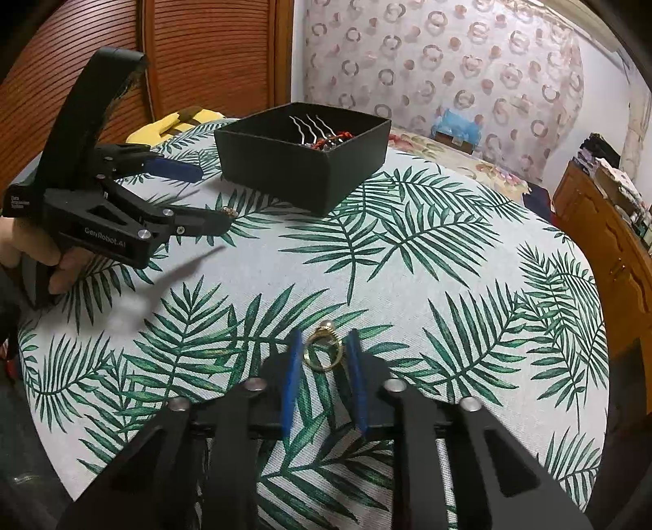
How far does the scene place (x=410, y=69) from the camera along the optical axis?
1352 mm

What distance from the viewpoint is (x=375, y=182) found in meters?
0.235

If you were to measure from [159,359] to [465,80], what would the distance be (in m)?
2.166

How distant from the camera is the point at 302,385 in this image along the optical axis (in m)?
0.115

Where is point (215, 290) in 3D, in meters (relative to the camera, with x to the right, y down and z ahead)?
(-0.069, 0.010, 0.148)

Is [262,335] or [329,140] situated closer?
[262,335]

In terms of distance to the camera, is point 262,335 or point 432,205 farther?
point 432,205

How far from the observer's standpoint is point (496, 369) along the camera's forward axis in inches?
4.63

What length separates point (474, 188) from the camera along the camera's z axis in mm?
240

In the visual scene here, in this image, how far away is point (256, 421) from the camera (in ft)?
0.210

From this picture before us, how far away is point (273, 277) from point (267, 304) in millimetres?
21

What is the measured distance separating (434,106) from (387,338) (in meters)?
2.076

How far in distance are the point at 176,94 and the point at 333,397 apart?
42.69 inches

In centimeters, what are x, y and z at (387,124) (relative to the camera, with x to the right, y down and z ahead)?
(6.1, -14.7, 21.0)

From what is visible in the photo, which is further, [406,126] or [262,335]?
[406,126]

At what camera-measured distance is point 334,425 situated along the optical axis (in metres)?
0.103

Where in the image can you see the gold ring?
(324, 351)

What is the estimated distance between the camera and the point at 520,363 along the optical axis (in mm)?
119
